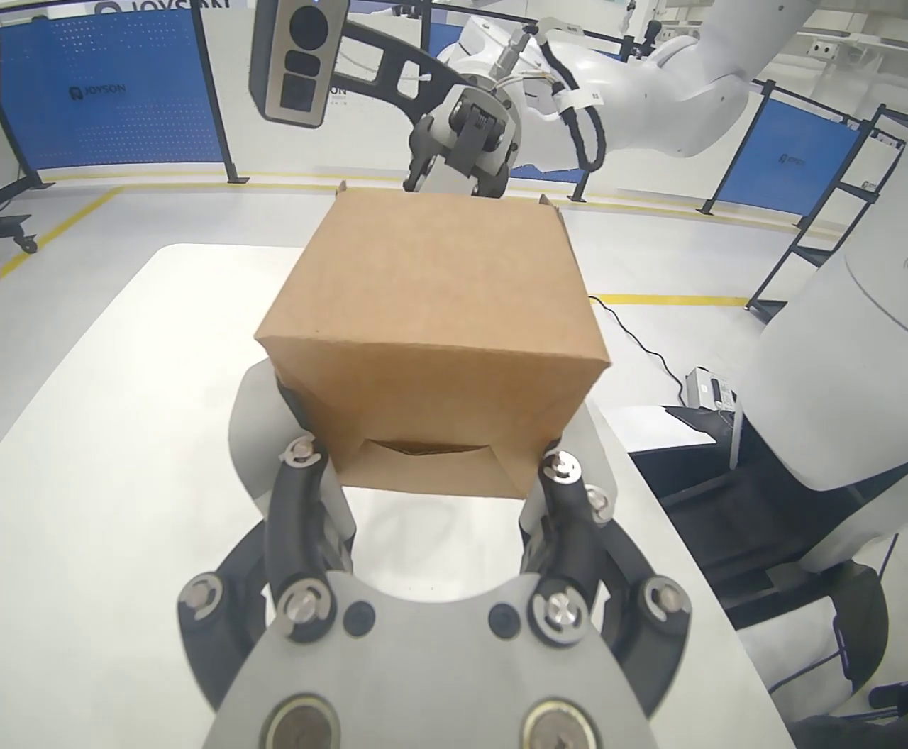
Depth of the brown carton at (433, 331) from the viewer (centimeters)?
7.7 centimeters from the camera.
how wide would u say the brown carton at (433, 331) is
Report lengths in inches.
I'd say 3.1 inches.
